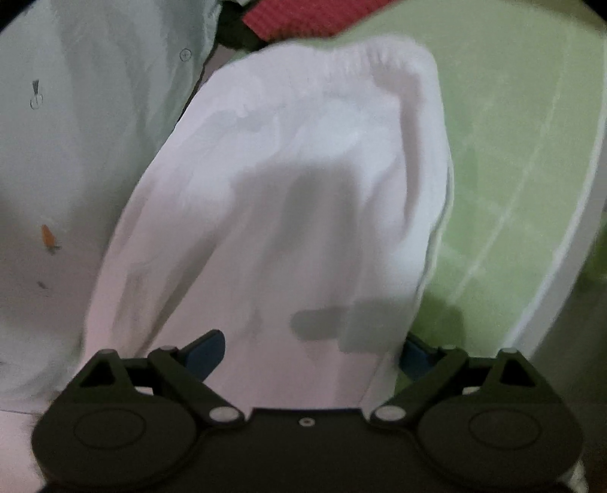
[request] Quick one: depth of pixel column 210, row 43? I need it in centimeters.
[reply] The depth is 41.9 centimeters.
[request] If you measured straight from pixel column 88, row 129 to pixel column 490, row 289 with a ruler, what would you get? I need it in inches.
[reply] Just about 22.8 inches.
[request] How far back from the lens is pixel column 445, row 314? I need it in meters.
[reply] Close to 0.134 meters.
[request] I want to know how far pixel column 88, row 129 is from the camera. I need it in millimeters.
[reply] Approximately 334 millimeters.
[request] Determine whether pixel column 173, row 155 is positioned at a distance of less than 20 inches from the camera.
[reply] Yes.
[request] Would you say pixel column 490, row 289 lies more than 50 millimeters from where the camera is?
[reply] Yes.
